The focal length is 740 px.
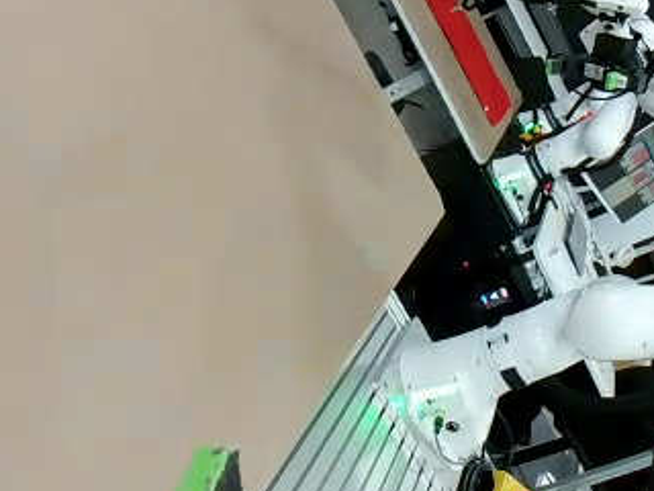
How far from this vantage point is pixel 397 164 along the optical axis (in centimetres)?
115.0

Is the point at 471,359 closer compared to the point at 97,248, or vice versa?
the point at 97,248

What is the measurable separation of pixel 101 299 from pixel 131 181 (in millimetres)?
124

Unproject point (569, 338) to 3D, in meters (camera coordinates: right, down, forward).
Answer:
(0.351, 0.137, 1.037)

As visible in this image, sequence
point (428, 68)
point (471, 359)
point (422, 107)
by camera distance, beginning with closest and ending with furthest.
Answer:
point (471, 359)
point (428, 68)
point (422, 107)

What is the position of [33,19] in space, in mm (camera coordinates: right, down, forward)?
(-254, -188, 579)

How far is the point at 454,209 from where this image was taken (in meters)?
2.17

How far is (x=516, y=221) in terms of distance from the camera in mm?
2059

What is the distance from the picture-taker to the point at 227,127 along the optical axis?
2.561 feet

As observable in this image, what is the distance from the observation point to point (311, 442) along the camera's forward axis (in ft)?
3.02

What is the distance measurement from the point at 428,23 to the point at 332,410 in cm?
144.5

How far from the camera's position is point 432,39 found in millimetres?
2057

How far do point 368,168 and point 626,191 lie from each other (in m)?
2.46

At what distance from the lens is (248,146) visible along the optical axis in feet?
2.62

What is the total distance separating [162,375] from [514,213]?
5.464 ft

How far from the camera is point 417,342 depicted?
1.26 metres

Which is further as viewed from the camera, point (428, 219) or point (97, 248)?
point (428, 219)

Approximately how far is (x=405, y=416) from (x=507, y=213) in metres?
1.07

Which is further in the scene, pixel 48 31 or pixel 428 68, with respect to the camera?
pixel 428 68

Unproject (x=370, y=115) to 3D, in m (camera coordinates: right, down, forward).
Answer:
(0.065, -0.201, 1.136)

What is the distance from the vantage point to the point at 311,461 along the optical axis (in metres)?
0.90

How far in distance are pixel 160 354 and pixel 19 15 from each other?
0.988ft

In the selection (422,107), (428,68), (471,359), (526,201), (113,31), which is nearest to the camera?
(113,31)
